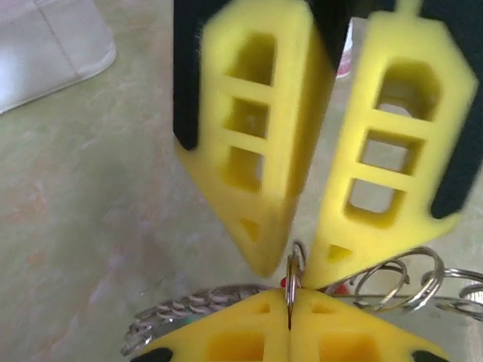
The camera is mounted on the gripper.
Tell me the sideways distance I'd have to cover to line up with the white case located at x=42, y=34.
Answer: Left by 0.227 m
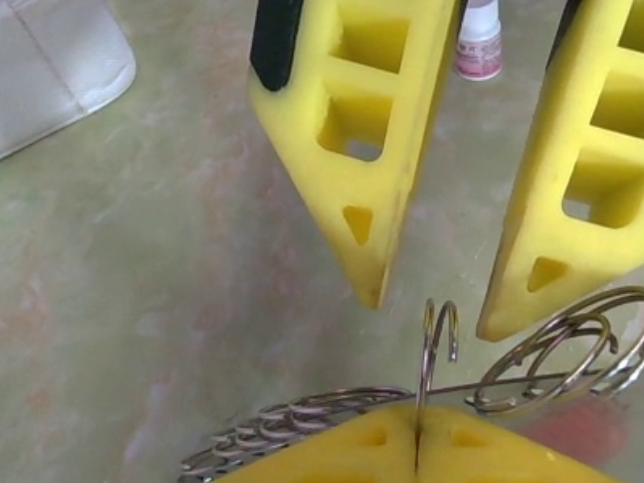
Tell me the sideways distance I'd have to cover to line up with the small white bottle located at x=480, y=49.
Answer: Right by 0.034 m
